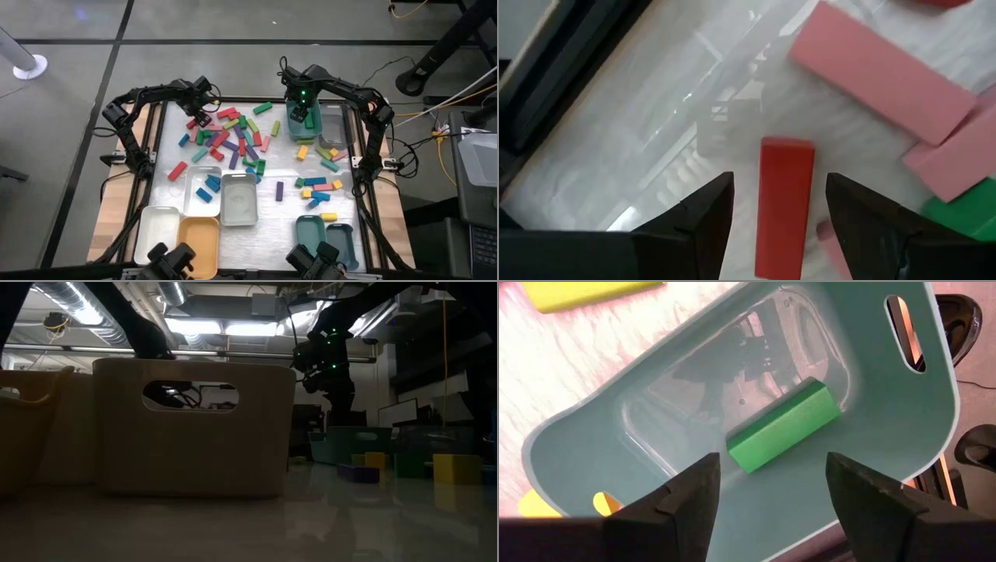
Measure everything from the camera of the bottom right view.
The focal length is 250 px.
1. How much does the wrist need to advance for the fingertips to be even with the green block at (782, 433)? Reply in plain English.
Measured along the approach axis, the fingertips are short of the green block at (782, 433) by 9.0 centimeters.
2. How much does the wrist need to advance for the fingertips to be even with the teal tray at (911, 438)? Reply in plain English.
Measured along the approach axis, the fingertips are short of the teal tray at (911, 438) by 4.5 centimeters.
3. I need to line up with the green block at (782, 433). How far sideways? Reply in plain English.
Taken left-right from the claw, the green block at (782, 433) is located 1.8 centimeters to the right.
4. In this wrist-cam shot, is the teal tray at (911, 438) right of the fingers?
yes
